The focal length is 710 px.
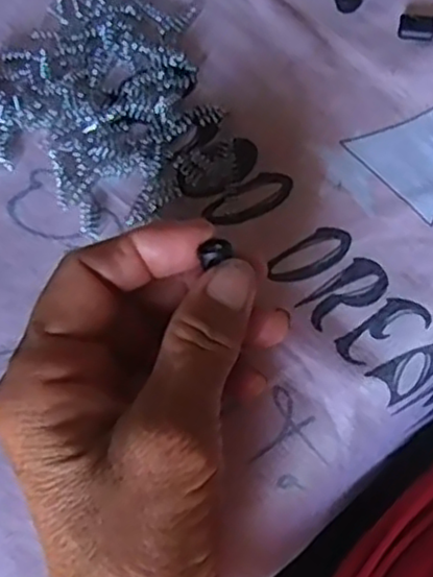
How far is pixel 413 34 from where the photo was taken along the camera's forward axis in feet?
0.950

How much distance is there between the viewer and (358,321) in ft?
0.861

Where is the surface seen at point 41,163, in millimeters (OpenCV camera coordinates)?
(-68, -50, 294)

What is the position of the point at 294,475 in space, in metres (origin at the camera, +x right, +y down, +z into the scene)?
(0.028, 0.067, 0.252)

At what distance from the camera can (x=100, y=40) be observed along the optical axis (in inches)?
11.91

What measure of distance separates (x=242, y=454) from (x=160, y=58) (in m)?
0.162

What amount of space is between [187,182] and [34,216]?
61 mm

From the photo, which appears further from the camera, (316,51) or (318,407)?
(316,51)

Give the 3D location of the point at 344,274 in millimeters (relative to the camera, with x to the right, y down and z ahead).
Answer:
(50, -5, 269)

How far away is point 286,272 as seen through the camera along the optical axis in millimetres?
271

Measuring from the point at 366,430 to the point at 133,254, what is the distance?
0.357 ft

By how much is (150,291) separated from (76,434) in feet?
0.185

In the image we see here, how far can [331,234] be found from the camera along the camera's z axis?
27.5 cm

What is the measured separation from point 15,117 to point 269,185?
0.105 metres

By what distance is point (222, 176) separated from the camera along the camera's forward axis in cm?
28.3

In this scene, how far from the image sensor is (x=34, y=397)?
20.3cm

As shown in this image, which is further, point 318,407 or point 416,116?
point 416,116

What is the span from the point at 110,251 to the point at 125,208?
0.219 ft

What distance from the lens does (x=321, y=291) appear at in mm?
268

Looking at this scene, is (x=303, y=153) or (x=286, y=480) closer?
(x=286, y=480)

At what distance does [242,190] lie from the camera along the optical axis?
282mm
